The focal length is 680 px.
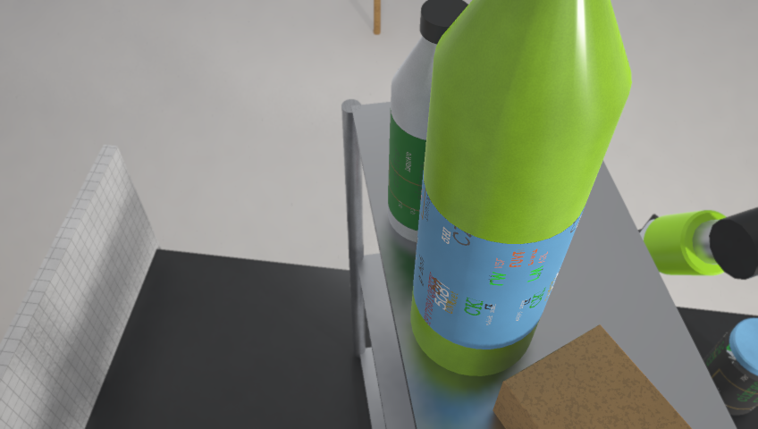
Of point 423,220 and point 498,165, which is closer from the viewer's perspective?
point 498,165

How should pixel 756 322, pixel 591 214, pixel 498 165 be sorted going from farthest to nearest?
1. pixel 756 322
2. pixel 591 214
3. pixel 498 165

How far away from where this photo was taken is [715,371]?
92.7cm

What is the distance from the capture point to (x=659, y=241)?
75.2cm

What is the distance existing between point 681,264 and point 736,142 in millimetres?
1816

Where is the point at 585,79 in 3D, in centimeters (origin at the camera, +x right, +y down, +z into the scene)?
(8.2, -5.4, 27.1)

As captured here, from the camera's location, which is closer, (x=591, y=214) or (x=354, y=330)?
(x=591, y=214)

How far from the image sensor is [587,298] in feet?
1.640

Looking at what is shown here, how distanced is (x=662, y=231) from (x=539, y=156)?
525mm

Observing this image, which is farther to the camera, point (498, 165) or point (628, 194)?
point (628, 194)

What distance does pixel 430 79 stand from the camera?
0.414m

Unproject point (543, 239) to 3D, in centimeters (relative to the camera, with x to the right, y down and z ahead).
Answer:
(8.2, 1.3, 34.0)

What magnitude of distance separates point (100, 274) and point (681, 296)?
1.585m

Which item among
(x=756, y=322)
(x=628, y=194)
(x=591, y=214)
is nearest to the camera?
(x=591, y=214)

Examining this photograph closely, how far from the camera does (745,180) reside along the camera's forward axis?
2.183 meters

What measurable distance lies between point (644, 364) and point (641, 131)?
2.018 metres

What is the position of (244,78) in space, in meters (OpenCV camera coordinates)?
(-0.489, -0.496, 2.468)

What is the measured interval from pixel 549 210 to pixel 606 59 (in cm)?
7.7

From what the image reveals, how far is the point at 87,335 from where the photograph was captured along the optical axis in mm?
921

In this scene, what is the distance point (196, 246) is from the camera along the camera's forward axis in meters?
2.009

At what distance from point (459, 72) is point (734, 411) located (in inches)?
34.34

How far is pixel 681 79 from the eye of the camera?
2483 mm

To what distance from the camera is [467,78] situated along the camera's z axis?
0.283m
